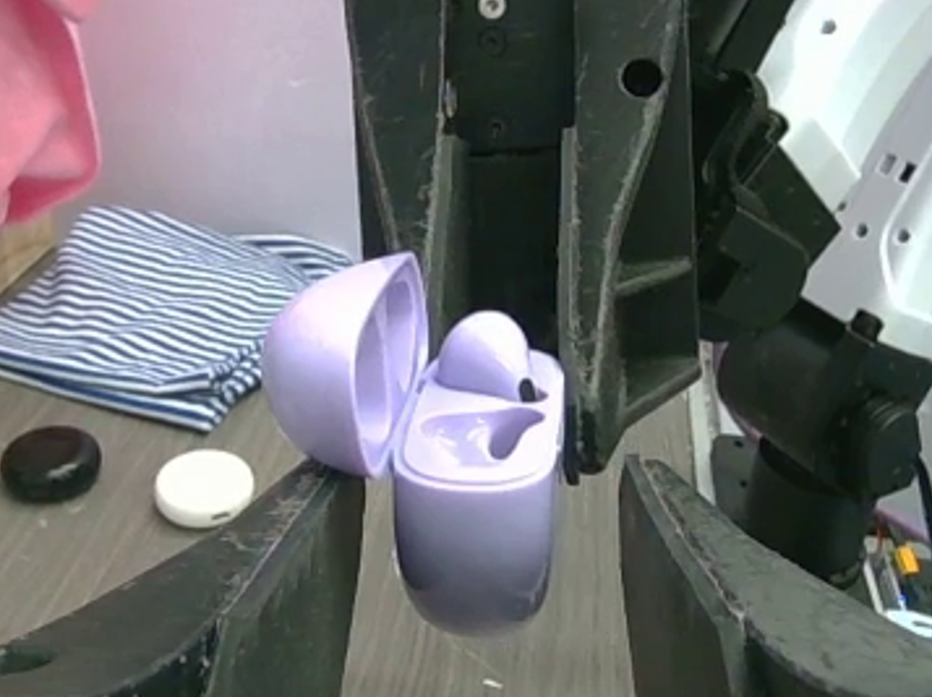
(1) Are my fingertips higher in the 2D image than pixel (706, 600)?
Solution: yep
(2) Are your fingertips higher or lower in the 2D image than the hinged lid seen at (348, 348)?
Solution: lower
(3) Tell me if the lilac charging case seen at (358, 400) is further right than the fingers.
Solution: nope
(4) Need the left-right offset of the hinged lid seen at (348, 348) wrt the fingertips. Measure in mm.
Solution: 16 mm left
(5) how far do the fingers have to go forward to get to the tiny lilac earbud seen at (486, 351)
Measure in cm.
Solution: around 0.7 cm
